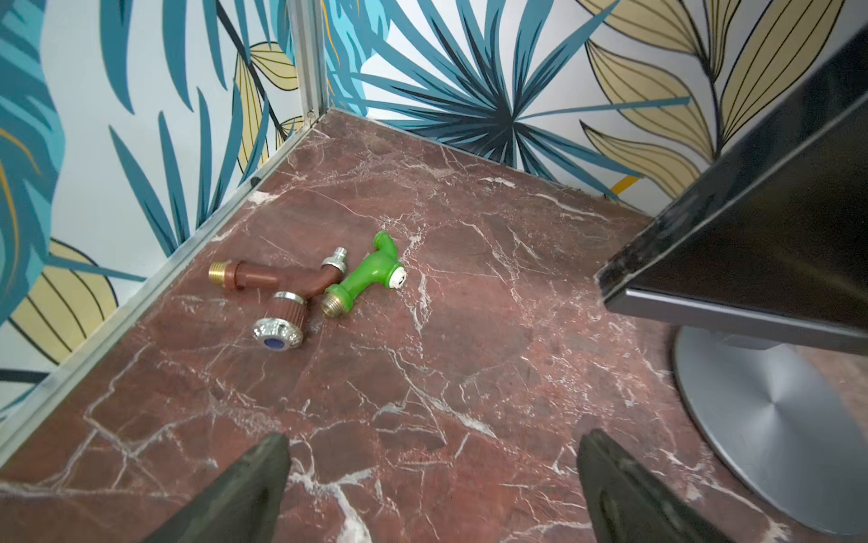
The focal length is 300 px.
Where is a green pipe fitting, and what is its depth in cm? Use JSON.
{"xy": [381, 268], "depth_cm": 29.9}
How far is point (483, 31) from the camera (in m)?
0.40
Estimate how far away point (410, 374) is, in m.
0.27
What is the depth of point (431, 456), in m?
0.24
